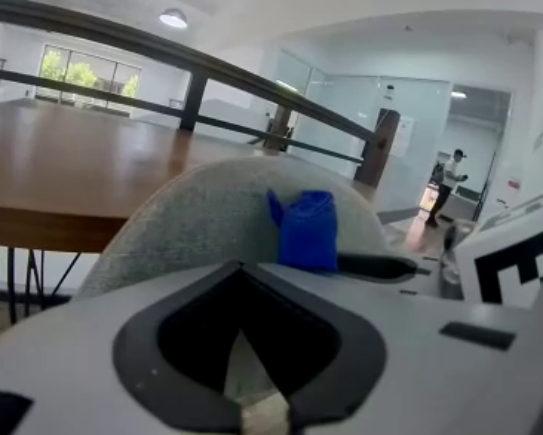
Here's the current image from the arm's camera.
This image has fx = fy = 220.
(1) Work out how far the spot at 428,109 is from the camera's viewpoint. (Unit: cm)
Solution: Roughly 303.3 cm.
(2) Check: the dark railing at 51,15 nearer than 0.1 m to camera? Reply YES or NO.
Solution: NO
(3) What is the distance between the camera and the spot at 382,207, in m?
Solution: Its depth is about 0.440 m.
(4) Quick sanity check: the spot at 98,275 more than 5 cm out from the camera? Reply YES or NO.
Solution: YES
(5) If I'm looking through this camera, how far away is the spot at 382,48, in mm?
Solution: The spot at 382,48 sits about 3170 mm away.
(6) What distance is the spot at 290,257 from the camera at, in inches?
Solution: Roughly 7.0 in.
